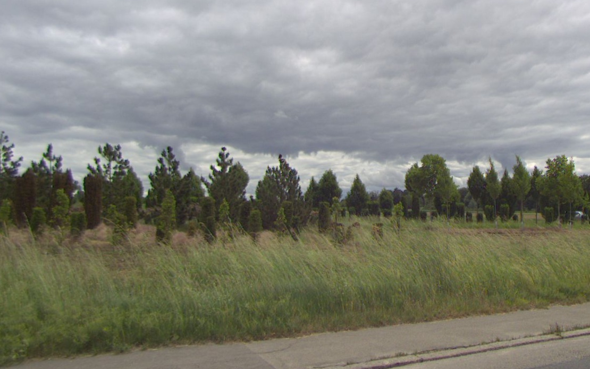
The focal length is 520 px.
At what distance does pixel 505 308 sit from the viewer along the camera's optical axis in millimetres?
7469

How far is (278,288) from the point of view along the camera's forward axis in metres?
7.22

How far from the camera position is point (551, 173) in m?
35.3

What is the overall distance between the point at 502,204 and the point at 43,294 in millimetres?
46994

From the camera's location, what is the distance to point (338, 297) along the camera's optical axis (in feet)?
23.7

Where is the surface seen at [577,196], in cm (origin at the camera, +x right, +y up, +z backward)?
(3056, -117, -5292)

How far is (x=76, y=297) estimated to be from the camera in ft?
21.1

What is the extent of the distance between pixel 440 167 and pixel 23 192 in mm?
23577

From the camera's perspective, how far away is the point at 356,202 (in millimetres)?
55138

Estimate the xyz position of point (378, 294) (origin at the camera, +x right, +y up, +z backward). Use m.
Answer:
(1.22, -1.54, -7.50)

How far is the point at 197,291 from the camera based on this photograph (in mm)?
6848

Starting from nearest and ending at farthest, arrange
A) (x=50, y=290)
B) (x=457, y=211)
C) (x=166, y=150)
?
(x=50, y=290) < (x=166, y=150) < (x=457, y=211)

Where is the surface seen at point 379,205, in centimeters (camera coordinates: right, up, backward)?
(912, -214, -5546)

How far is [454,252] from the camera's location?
28.6 feet

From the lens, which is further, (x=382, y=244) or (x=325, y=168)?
(x=325, y=168)

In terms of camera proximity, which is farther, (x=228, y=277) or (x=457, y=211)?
(x=457, y=211)

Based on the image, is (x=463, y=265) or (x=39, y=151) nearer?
(x=463, y=265)

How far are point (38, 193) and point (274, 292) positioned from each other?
24.9 meters

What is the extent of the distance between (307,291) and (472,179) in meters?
49.7

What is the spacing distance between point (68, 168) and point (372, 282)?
2175cm

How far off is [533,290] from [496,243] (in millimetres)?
1613

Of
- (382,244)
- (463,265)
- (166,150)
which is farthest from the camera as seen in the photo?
(166,150)

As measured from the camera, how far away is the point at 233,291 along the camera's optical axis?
23.1 ft
